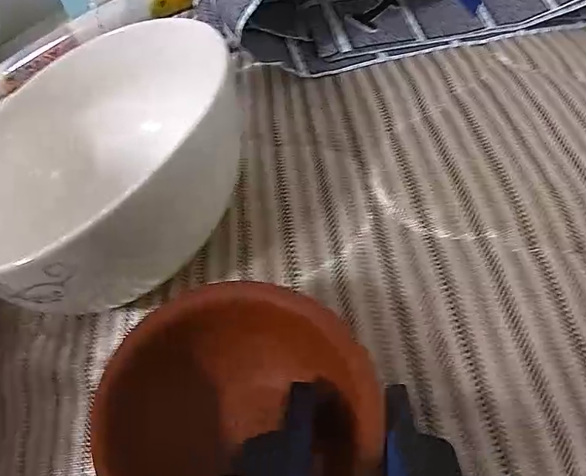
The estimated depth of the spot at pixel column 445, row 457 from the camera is 81 millimeters.
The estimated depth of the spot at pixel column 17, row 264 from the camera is 111 millimeters.
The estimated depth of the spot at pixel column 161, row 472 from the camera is 110 millimeters.
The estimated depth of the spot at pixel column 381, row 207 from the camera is 166 millimeters.
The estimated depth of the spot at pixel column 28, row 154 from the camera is 183 millimeters.
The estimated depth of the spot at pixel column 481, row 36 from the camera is 217 millimeters.
